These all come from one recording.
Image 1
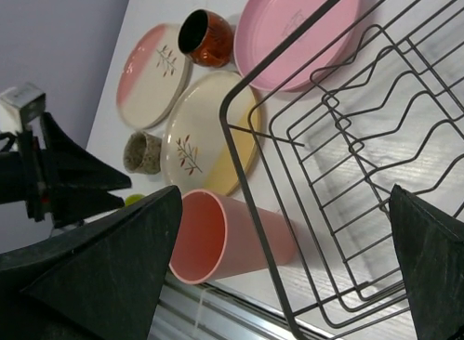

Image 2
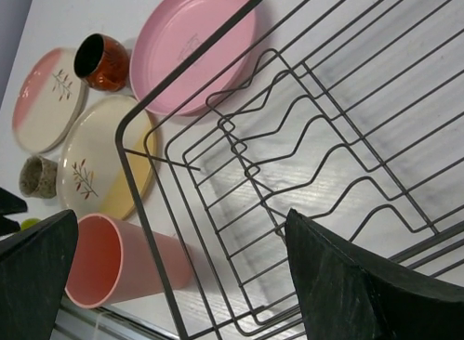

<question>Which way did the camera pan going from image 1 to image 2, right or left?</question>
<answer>Right.</answer>
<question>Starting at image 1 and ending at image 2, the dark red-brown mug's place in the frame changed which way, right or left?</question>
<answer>Left.</answer>
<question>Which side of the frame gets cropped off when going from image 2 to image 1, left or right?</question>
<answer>Right.</answer>
